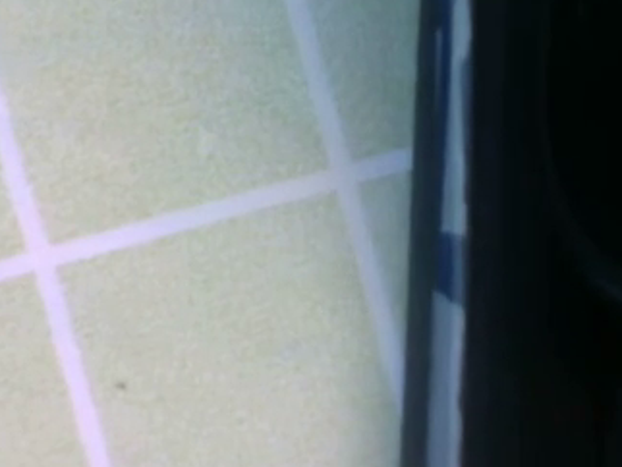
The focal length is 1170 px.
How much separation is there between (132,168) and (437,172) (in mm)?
39

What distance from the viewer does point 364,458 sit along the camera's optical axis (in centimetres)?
15.2

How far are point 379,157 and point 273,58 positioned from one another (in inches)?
0.74

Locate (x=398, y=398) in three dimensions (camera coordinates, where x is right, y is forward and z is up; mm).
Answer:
(11, 152, -22)

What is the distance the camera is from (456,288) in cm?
14.5

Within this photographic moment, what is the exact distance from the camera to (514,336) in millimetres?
144

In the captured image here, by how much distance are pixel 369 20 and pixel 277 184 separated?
0.97 inches

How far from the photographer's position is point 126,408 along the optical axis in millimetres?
153

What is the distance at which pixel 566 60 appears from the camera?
0.142 metres

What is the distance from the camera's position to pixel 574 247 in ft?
0.469

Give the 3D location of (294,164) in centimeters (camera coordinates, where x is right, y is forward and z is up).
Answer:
(-0.2, 15.2, 0.9)

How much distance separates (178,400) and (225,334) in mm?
10

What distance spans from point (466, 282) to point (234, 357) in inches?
1.26

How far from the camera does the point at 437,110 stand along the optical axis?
0.151m

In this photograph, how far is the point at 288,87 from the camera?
0.153 meters

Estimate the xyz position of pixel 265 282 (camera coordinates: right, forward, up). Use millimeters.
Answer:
(-6, 152, -6)

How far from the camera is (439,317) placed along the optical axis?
0.491ft

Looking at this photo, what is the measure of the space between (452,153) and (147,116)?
0.040 m
